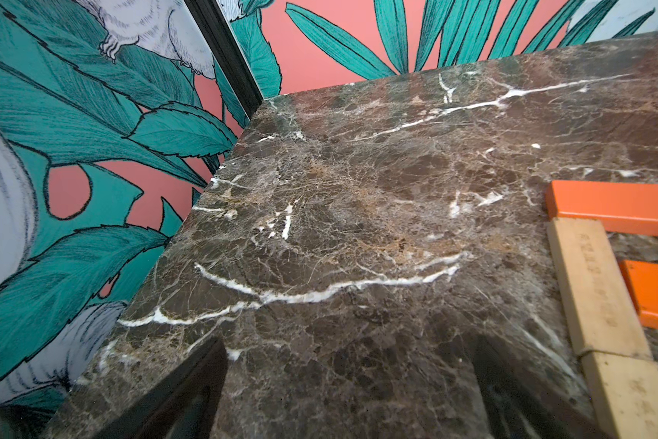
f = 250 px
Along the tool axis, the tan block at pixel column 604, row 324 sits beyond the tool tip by 2.4 centimeters.
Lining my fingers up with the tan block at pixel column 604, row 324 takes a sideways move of 12.6 centimeters to the right.
